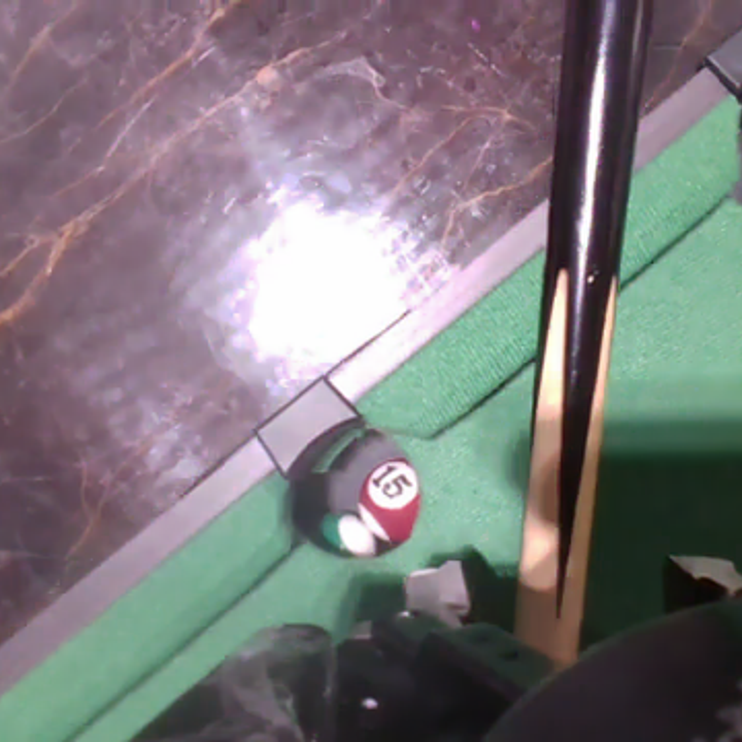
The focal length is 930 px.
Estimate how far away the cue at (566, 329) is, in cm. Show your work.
Physical size ≈ 1.6 cm
Edge pixels: (542, 327), (610, 333)
Size in pixels = √((610 - 542)² + (333 - 327)²) = 68 px
Distance = focal length × physical size / size in pixels = 930 × 1.6 / 68 = 21.9 cm
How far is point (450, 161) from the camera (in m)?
0.30
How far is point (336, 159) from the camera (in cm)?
30.5
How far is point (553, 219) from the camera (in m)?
0.22
